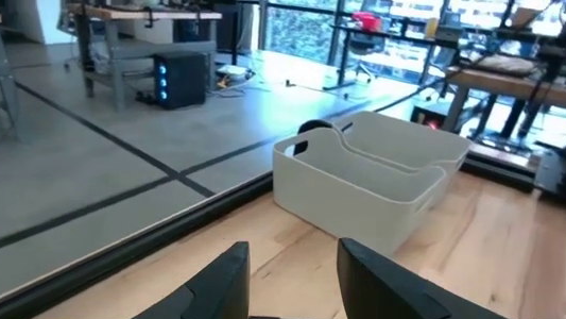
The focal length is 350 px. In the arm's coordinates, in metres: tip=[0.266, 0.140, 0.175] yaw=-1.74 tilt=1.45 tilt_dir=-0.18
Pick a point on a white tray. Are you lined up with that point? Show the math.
White tray: at (359, 198)
Where the gripper would land if lowered vertically: below the image
Error right in the image ≈ 0.111 m
Error up in the image ≈ 0.251 m
Image right, in the arm's axes = (cos(yaw), sin(yaw)) = (cos(-1.74), sin(-1.74)) = (-0.168, -0.986)
Image up, in the arm's axes = (-sin(yaw), cos(yaw)) = (0.986, -0.168)
Move = error right · image right + error up · image up = 0.111 · (-0.168, -0.986) + 0.251 · (0.986, -0.168) = (0.229, -0.152) m
New position = tip + move = (0.266, 0.140) + (0.229, -0.152) = (0.495, -0.012) m
Distance to move = √(0.229² + (-0.152)²) = 0.275 m
Lined up (within 0.02 m)? 0.275 ≥ 0.02, so no
